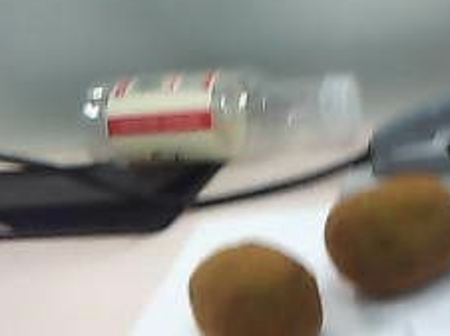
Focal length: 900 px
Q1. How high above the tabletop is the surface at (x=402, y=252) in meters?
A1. 0.029 metres

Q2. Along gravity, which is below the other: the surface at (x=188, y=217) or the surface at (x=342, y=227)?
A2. the surface at (x=188, y=217)

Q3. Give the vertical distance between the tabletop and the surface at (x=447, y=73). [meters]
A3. 0.031 metres

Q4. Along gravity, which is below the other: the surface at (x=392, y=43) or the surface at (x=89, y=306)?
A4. the surface at (x=89, y=306)

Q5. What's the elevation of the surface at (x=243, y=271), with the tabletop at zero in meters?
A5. 0.049 metres

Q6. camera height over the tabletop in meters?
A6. 0.255 metres

